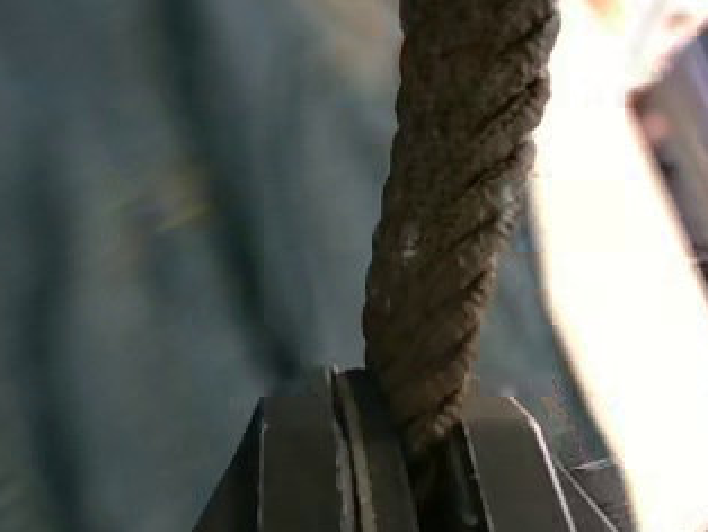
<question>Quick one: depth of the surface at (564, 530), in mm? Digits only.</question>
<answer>65</answer>
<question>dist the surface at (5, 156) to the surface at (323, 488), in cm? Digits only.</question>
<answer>13.5</answer>
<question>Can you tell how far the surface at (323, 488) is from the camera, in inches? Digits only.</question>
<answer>2.6</answer>
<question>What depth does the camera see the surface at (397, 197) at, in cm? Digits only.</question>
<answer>7.5</answer>
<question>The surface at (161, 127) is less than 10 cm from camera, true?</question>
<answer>No</answer>
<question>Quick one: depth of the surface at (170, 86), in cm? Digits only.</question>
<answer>22.2</answer>
